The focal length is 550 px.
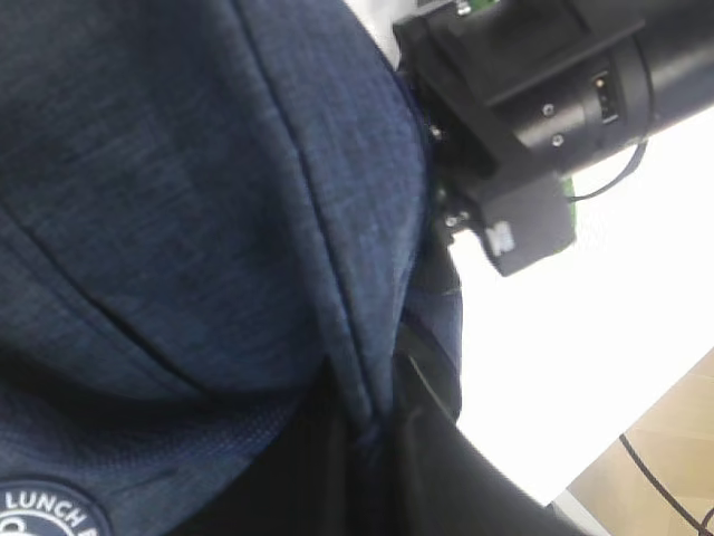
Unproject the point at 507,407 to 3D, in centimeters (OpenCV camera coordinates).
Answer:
(8.9, 9.4, 32.8)

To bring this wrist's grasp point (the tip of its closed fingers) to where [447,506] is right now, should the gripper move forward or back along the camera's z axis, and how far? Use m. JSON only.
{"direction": "back", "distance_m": 0.053}

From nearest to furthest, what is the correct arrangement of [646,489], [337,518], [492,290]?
1. [337,518]
2. [492,290]
3. [646,489]

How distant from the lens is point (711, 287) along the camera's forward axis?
1.238 ft

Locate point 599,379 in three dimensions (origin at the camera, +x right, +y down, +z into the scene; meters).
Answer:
(0.153, 0.082, 0.349)

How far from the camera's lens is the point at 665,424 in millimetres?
1280

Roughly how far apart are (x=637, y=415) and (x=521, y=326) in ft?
0.346

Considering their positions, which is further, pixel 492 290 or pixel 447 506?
pixel 492 290

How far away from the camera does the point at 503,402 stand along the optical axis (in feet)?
1.075

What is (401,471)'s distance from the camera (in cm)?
7.7

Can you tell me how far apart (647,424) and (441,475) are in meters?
1.410

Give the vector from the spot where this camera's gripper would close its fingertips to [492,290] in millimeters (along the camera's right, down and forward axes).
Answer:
(78, -11, 207)

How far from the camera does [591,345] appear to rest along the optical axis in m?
0.347

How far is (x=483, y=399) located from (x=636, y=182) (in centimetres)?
17.3

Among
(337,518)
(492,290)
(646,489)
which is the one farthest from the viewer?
(646,489)

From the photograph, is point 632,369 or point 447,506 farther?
point 632,369

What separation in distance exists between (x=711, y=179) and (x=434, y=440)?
38.1 cm

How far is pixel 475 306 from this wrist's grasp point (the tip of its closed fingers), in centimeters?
21.4

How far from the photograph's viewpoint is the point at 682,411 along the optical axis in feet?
4.241

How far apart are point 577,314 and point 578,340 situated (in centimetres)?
1.6

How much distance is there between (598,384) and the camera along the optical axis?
349 mm

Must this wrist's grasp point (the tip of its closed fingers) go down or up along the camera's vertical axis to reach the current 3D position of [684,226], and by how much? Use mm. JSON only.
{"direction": "up", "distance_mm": 51}

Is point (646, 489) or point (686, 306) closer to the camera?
point (686, 306)

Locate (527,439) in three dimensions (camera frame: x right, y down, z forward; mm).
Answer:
(102, 114, 332)

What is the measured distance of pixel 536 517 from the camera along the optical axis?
6.4 centimetres

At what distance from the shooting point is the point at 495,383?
32.6 centimetres

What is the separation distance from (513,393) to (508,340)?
32 mm
